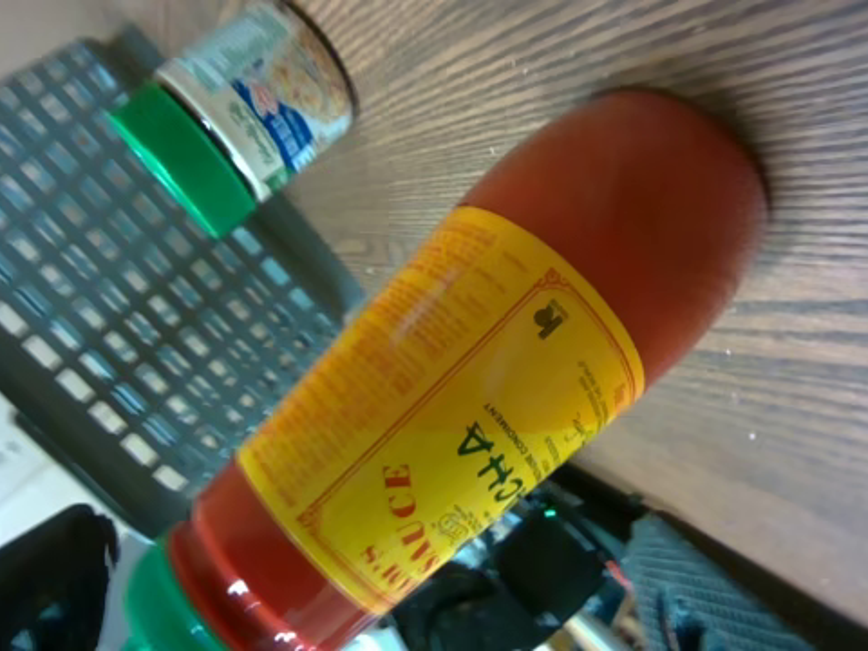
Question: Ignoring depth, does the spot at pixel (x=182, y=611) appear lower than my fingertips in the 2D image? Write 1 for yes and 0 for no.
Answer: 1.

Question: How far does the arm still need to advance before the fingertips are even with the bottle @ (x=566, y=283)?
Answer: The bottle @ (x=566, y=283): 3cm.

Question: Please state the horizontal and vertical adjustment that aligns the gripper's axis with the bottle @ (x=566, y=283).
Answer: It's 3cm to the right and 3cm up in the gripper's frame.

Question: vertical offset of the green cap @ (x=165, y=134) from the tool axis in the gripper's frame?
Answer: Move 4cm up.

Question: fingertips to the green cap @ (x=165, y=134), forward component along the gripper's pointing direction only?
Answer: Still 16cm.

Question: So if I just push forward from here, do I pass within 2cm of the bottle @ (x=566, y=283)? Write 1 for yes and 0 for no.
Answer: 0

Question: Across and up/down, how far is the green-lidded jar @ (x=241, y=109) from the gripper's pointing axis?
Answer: Shift 6cm to the left and 5cm up.

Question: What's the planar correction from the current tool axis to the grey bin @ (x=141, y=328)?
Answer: You'd move 20cm to the left and 13cm down.

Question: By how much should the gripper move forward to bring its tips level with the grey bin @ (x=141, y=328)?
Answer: 37cm along the approach axis.

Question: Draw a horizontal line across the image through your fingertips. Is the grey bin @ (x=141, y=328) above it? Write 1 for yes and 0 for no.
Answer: 1.

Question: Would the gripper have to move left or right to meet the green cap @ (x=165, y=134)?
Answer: Left!

